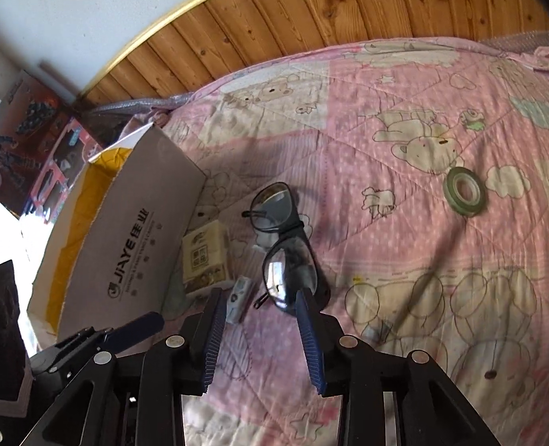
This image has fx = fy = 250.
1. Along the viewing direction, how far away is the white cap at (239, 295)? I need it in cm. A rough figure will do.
Close to 23 cm.
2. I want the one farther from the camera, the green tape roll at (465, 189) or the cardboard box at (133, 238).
Farther: the cardboard box
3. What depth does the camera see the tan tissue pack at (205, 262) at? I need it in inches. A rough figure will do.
Somewhere near 10 in.
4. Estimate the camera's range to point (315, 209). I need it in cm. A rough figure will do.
It's about 25 cm away.
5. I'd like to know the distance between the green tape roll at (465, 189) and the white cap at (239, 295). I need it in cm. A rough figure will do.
About 24 cm apart.
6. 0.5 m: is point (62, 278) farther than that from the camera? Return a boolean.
false
